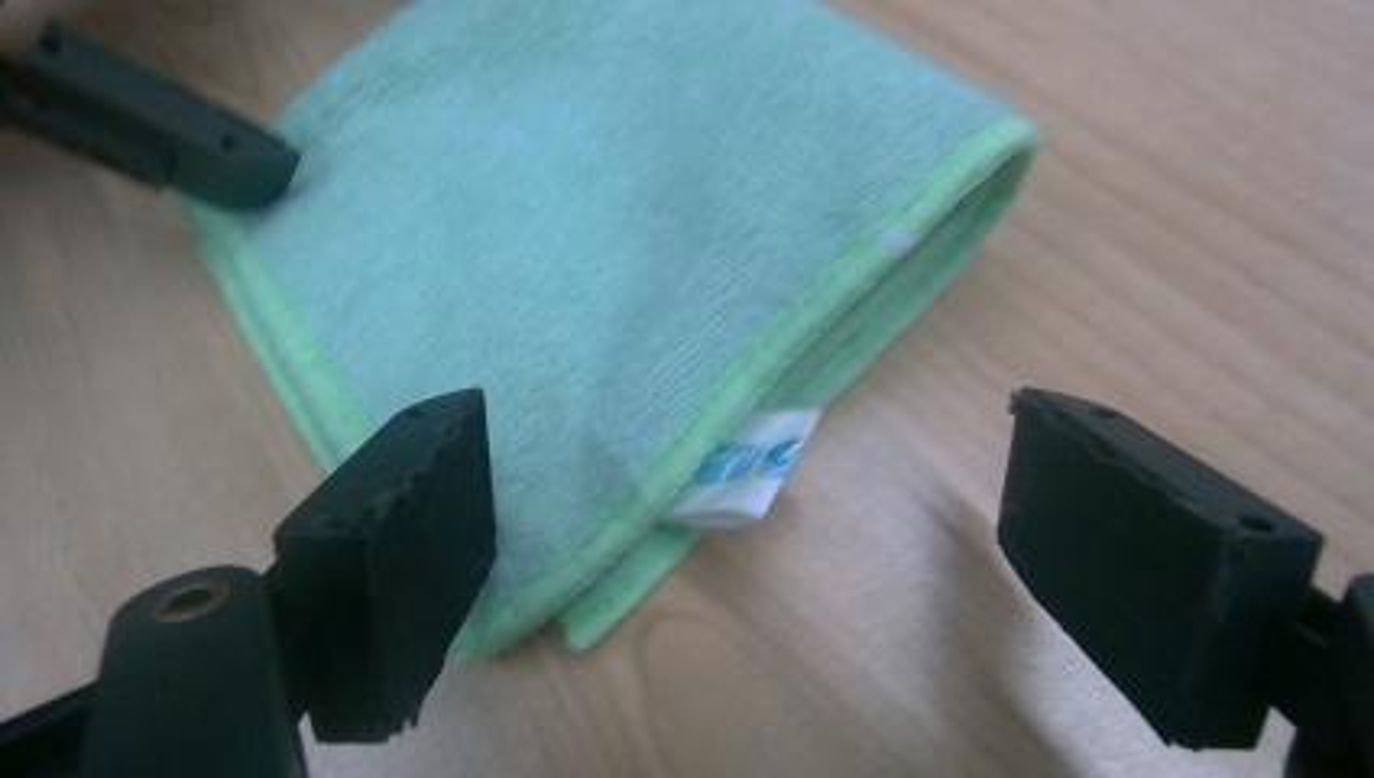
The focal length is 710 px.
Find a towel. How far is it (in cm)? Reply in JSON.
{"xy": [636, 205], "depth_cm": 10.9}
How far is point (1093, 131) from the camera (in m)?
0.147
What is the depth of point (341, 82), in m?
0.146
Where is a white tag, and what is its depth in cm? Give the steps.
Pixel: (727, 494)
Opposite edges: (706, 526), (794, 409)
Apparent size = sqrt((794 - 706)**2 + (526 - 409)**2) = 146 px
Actual size ~ 2.3 cm
Depth = focal length * actual size / apparent size = 710 * 2.3 / 146 = 11.2 cm
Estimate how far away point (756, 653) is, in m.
0.108
